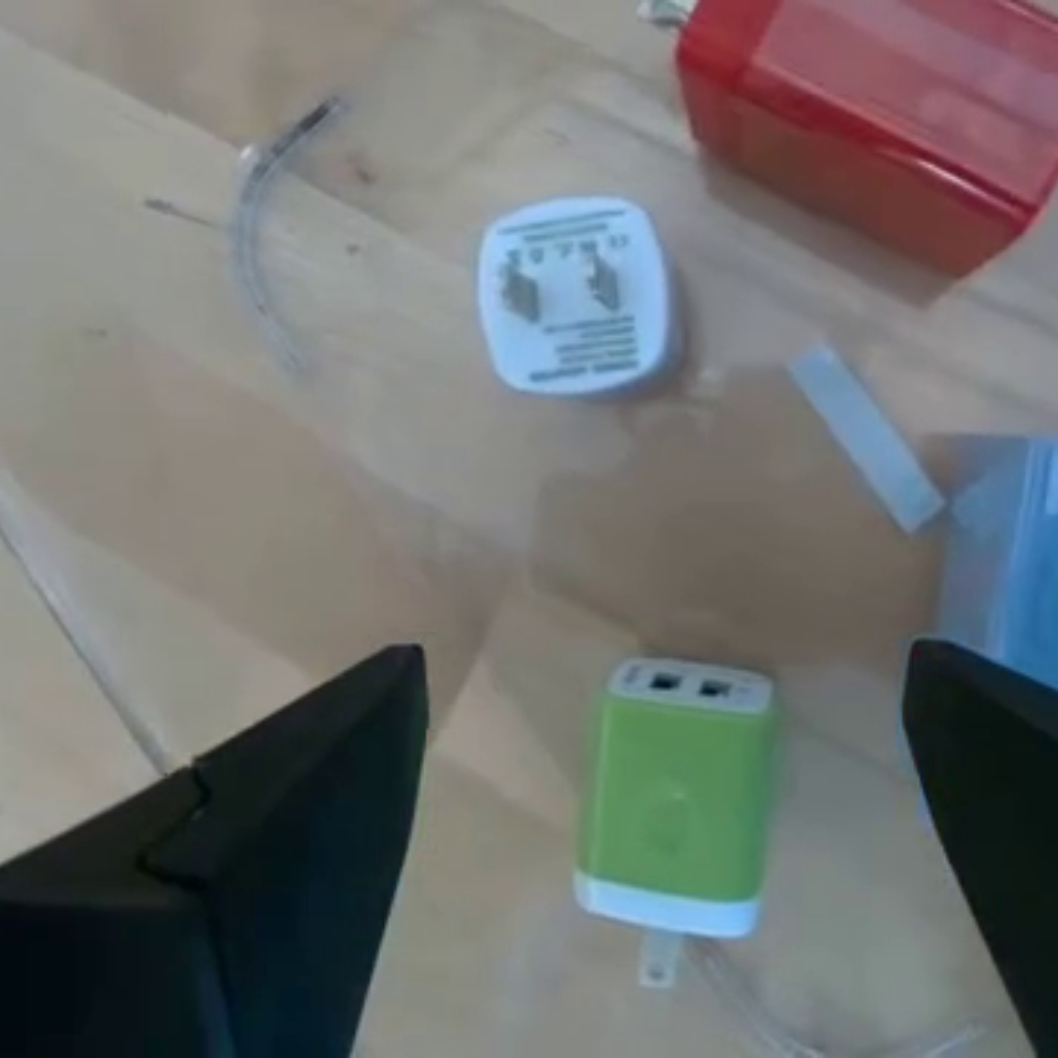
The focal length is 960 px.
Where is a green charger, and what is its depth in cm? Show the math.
Position in the image: (680, 792)
Endpoints: (586, 788), (767, 806)
Apparent size = √((767 - 586)² + (806 - 788)²) = 182 px
Physical size ≈ 3.0 cm
Distance from the camera = focal length × physical size / apparent size = 960 × 3.0 / 182 = 15.8 cm
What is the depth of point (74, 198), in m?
0.21
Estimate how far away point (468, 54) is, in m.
0.19
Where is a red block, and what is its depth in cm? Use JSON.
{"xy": [900, 107], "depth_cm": 12.8}
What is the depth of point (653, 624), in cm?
19.2
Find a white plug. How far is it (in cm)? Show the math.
Position in the image: (580, 327)
Endpoints: (560, 201), (592, 393)
Apparent size = √((592 - 560)² + (393 - 201)²) = 195 px
Physical size ≈ 3.0 cm
Distance from the camera = focal length × physical size / apparent size = 960 × 3.0 / 195 = 14.8 cm
